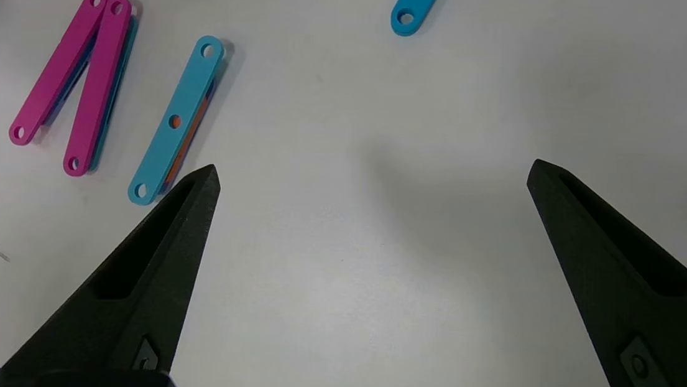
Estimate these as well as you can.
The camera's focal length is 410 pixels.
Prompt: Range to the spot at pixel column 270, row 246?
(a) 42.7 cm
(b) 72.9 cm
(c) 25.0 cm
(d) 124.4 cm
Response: c

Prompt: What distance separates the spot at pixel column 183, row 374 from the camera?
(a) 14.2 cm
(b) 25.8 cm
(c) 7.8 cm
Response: b

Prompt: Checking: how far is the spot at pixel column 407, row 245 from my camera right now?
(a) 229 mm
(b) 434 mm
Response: a

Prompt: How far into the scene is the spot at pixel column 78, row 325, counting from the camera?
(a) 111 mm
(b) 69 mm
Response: b

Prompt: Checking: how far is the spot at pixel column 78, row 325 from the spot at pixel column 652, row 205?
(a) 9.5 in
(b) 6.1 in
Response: a

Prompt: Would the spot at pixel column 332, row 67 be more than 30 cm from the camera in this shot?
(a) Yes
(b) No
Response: b

